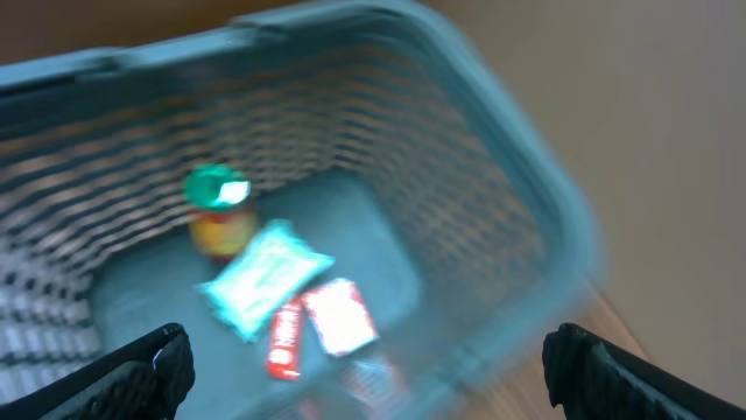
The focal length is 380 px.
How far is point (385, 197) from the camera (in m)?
0.510
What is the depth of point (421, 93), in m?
0.375
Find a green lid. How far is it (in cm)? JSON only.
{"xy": [216, 186], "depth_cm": 32.2}
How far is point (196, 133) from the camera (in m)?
0.337
